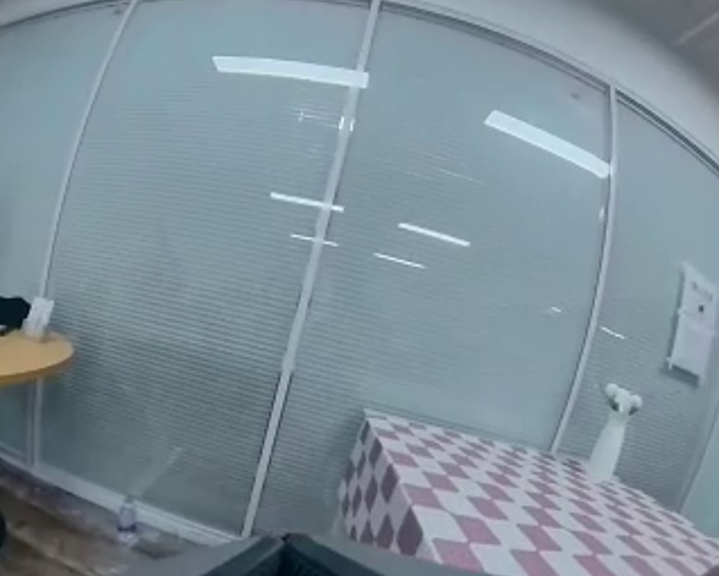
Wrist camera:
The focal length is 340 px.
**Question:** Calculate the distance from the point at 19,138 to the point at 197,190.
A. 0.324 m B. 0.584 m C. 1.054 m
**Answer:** C.

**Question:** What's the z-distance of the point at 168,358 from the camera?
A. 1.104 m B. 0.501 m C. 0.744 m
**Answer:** A.

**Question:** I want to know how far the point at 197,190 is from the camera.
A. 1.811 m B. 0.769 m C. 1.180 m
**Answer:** C.

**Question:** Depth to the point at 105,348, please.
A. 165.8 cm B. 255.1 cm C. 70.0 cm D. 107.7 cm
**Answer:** D.

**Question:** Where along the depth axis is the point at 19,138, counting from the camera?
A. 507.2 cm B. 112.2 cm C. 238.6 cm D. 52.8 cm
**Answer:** B.

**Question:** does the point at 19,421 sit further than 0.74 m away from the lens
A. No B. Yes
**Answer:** B.

